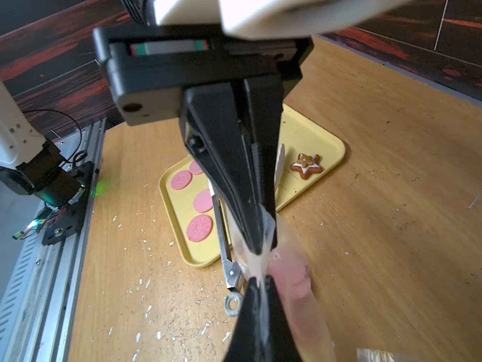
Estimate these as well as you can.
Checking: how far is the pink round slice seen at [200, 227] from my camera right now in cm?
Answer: 35.2cm
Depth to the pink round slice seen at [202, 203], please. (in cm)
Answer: 38.2cm
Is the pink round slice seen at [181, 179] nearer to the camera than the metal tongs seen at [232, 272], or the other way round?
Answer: The metal tongs
